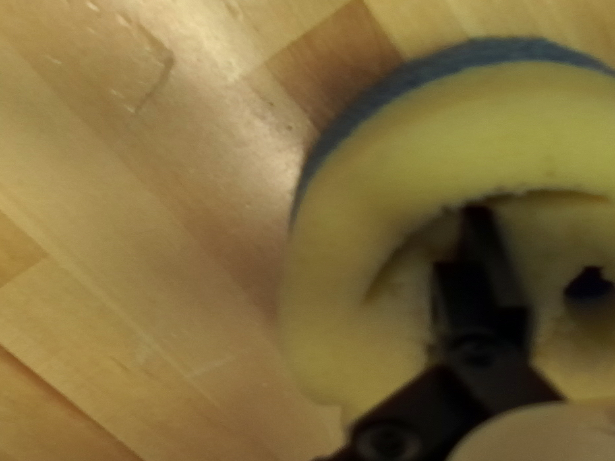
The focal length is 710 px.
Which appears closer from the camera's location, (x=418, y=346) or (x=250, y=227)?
(x=418, y=346)

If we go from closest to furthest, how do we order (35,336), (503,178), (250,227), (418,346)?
(503,178) → (418,346) → (250,227) → (35,336)

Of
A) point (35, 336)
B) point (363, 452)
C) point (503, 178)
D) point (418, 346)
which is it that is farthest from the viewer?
point (35, 336)

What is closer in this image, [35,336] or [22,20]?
[22,20]

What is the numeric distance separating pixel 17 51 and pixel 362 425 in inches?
4.67

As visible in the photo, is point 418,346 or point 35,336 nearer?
point 418,346

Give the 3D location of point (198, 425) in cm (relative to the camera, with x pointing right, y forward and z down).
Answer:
(-3.4, 22.2, 6.2)

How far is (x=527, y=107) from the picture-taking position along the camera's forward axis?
0.399ft

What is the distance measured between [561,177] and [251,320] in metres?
0.102

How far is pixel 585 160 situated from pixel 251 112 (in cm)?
7.8

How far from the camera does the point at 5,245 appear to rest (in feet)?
0.627

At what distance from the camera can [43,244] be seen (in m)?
0.190

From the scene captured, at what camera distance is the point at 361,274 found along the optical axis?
0.462 feet

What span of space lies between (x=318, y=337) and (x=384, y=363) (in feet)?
0.052

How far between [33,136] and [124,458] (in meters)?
0.113

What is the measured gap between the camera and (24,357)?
21.1 centimetres

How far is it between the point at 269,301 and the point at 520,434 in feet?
0.413

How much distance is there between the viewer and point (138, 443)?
227 millimetres

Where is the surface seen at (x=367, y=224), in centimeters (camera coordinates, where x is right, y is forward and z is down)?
(1.2, 13.5, -0.1)

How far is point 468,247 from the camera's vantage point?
0.138 m

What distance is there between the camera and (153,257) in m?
0.190

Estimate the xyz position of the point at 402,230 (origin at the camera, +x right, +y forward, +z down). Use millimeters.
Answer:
(19, 136, 0)

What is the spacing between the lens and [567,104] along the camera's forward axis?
0.121 metres
